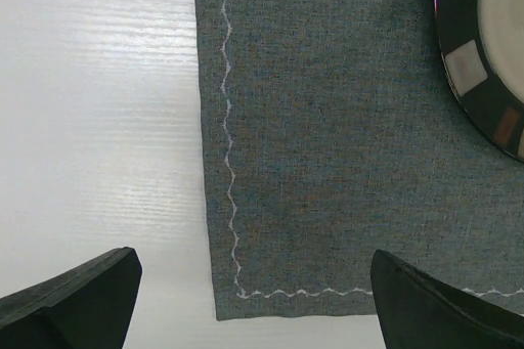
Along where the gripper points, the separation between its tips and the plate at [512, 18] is 16.3 cm.
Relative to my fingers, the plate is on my right.
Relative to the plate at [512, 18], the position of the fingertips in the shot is lower.
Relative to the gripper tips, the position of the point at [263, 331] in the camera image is lower.
